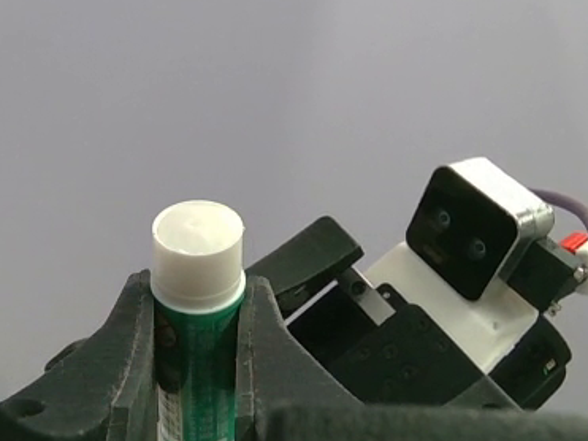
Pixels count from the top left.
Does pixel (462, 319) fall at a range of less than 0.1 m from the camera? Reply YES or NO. NO.
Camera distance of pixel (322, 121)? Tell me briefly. Approximately 0.75 m.
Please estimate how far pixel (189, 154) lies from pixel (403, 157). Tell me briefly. About 0.26 m, straight-line.
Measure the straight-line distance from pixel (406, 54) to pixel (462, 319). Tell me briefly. I get 0.55 m.
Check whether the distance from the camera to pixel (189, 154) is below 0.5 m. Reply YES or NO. NO.
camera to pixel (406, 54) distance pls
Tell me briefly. The depth is 0.75 m.
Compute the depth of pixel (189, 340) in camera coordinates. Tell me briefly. 0.12 m, roughly.
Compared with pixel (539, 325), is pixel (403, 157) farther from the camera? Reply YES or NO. YES.
